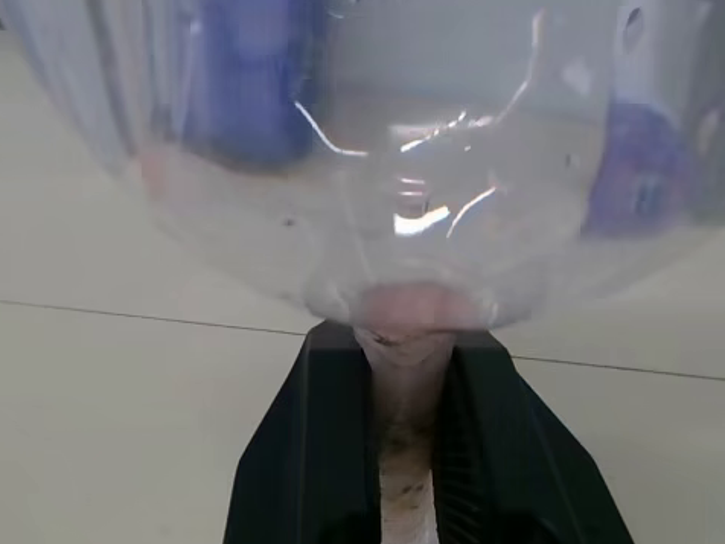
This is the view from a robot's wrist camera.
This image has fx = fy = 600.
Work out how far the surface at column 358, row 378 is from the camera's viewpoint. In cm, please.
7.1 cm.
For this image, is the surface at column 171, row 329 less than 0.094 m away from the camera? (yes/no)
No.
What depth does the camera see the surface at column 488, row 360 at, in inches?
3.0 in.
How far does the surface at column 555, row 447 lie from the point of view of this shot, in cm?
6.7 cm.
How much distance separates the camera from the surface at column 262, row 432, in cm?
6.7 cm.
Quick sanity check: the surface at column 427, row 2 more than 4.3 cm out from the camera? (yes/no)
Yes.
